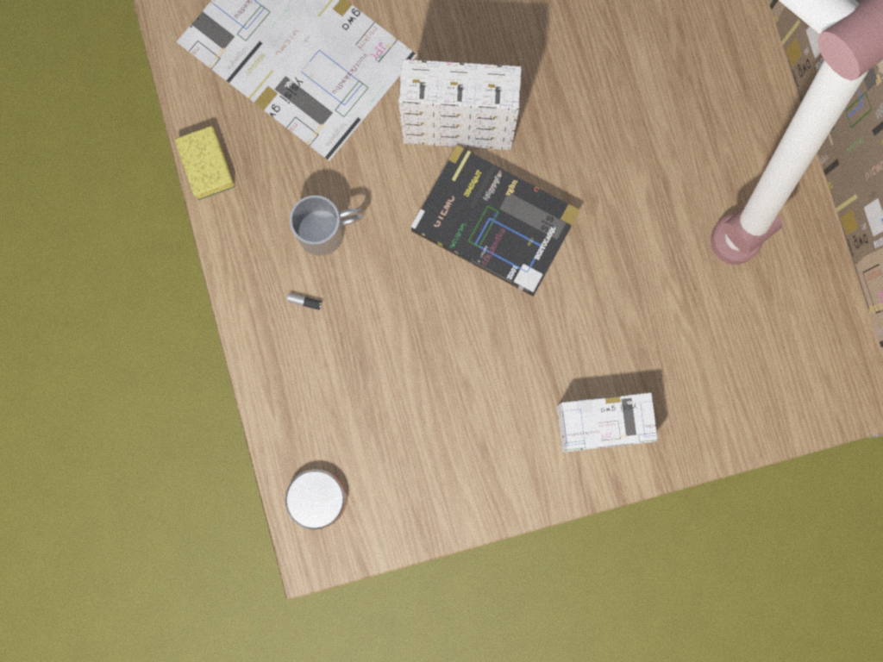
Compared with pixel (572, 502), is pixel (216, 472) closer to the camera?
1: No
2: Yes

1

Compared with pixel (243, 554), is the battery at (304, 301) closer to the camera?
1: Yes
2: No

1

Compared with pixel (155, 130), is the box at (459, 103) closer to the camera?
1: No
2: Yes

2

Compared with pixel (213, 194), is pixel (103, 307) closer to the camera?
1: No
2: Yes

1

